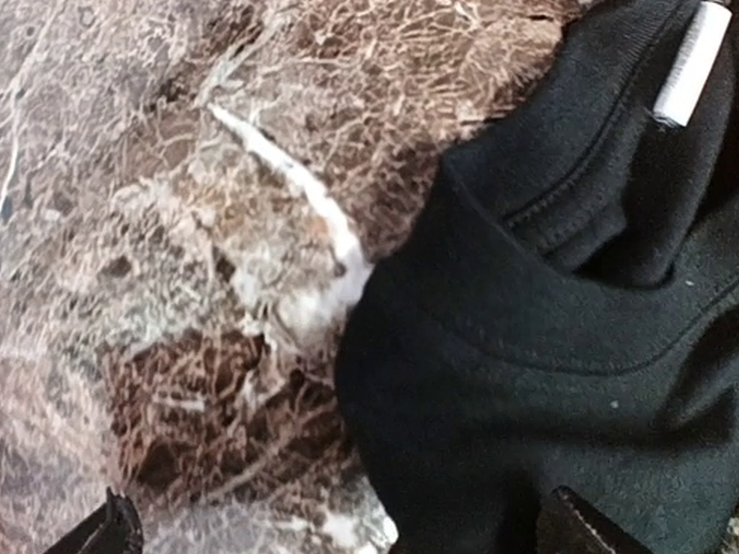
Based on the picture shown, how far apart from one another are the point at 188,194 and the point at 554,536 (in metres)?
0.100

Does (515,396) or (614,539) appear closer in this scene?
(614,539)

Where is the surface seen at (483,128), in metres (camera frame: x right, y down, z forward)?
(0.025, -0.031, 0.106)

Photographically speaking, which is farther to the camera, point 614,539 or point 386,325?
point 386,325

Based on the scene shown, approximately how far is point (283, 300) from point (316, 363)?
1.5 cm

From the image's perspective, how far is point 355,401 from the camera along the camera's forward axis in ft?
0.336

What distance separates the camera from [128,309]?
0.097 meters

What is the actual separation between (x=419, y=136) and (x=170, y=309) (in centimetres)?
6.2

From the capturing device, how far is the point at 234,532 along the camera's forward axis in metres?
0.107

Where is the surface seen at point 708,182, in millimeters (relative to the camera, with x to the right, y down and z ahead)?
(81, -21, 103)

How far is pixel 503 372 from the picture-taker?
3.92 inches

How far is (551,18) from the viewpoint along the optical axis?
10.6 cm

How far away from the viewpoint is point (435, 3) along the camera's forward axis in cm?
10.1

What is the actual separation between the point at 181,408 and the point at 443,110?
3.29 inches

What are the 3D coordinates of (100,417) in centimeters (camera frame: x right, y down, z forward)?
(-5.8, 3.1, 9.8)

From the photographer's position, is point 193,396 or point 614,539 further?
point 193,396

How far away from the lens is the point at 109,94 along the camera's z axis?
3.57 inches

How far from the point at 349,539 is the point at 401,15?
0.119m

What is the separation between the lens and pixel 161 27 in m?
0.091

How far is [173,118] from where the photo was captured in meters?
0.094

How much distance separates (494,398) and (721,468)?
75 mm
